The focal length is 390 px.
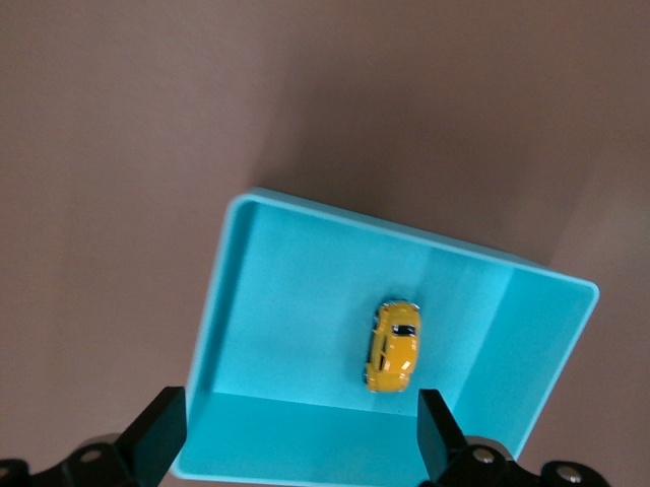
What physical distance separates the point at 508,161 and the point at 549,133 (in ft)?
0.168

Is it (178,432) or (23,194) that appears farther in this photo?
(23,194)

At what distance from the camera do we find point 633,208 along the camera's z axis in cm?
44.1

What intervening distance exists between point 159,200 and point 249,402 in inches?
8.86

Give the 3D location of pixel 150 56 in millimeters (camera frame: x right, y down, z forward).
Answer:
(-142, -154, 312)

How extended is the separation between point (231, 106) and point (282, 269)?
0.155 m

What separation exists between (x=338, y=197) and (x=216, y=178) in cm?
11.2

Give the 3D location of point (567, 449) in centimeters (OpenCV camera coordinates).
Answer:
(33.3, 28.2, 54.3)

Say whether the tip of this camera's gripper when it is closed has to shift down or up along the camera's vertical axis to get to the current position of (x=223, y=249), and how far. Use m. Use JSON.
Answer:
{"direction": "up", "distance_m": 0.061}

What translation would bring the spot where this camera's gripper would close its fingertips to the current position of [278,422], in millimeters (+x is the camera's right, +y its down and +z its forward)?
(-40, 116, 236)

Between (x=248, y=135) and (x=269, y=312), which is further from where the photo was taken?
(x=269, y=312)

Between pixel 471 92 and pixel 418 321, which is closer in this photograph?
pixel 471 92

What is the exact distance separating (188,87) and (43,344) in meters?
0.273

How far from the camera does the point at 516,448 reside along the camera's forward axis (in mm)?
388

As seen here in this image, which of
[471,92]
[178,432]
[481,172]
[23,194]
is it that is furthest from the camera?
[481,172]

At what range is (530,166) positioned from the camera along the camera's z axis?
401mm

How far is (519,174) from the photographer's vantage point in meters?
0.401

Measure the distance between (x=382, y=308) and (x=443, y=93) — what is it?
21.6 cm

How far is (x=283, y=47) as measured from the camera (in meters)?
0.328

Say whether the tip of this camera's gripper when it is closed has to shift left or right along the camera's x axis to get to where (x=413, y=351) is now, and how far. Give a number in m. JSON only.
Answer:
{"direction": "right", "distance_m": 0.097}

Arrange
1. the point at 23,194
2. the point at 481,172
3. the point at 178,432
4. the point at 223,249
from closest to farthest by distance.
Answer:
the point at 178,432 < the point at 223,249 < the point at 23,194 < the point at 481,172

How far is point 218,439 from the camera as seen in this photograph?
35.9 centimetres

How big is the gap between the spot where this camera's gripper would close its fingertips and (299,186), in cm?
23.3

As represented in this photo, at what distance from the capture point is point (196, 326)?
38.7cm

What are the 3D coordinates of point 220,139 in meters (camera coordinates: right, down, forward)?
(-0.093, -0.094, 0.340)

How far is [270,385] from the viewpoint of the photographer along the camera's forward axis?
42.1cm

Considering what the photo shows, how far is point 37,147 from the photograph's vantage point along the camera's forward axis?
317 millimetres
